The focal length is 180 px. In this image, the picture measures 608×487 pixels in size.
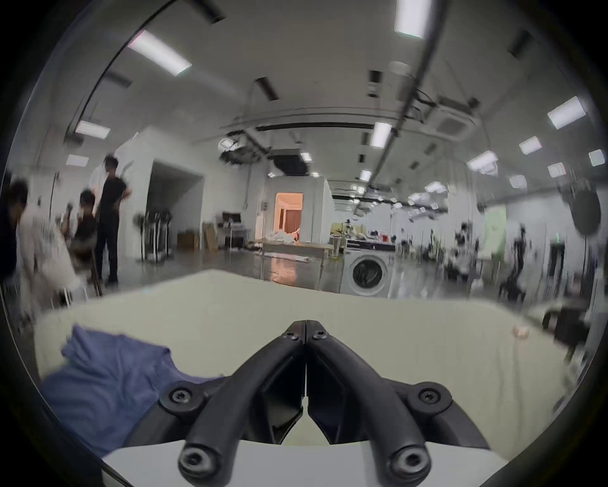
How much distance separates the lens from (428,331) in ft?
1.752

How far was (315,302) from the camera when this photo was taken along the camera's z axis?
823 millimetres

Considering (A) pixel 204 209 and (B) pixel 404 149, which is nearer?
(A) pixel 204 209

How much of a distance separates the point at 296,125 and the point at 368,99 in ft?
8.737

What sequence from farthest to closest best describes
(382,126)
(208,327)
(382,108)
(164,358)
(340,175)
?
(340,175)
(382,108)
(382,126)
(208,327)
(164,358)

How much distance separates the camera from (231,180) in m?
6.088

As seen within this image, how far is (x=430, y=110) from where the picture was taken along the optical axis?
2.254 meters

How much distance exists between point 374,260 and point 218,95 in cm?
684.4

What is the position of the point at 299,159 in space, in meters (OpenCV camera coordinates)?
(-0.175, -2.868, 5.695)

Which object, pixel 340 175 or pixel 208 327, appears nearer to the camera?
pixel 208 327

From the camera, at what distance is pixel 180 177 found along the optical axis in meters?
4.710

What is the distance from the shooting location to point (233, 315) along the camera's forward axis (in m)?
0.591

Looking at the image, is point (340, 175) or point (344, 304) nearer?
point (344, 304)

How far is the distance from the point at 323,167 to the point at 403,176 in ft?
13.727

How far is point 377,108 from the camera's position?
4552 millimetres

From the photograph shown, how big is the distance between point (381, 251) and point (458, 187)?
641.7 centimetres

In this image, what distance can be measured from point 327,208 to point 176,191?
240.39 inches

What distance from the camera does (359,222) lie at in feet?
26.516

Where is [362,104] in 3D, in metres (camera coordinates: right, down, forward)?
(1.917, -4.626, 4.575)

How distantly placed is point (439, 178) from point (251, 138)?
807.8cm

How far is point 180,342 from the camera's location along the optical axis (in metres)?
0.364

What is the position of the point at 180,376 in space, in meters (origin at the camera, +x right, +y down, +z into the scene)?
(-0.261, 0.280, 0.249)

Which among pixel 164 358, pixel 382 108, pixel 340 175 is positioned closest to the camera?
pixel 164 358
